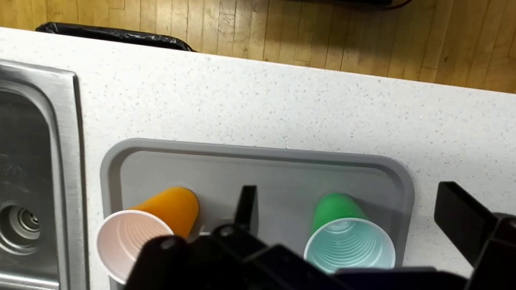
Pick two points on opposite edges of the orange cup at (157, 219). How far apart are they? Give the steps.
Real span ≈ 13.7 cm
Edges: (100, 261), (193, 193)
Apparent span = √((193 - 100)² + (261 - 193)²) = 115 px
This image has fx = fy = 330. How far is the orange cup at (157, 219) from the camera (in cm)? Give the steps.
Distance from the camera = focal length × real span / apparent span = 330 × 13.7 / 115 = 39.3 cm
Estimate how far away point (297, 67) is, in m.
0.41
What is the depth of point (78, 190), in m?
0.47
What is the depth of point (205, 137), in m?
0.44
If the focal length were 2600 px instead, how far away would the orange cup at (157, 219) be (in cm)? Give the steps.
Distance from the camera = focal length × real span / apparent span = 2600 × 13.7 / 115 = 309.7 cm
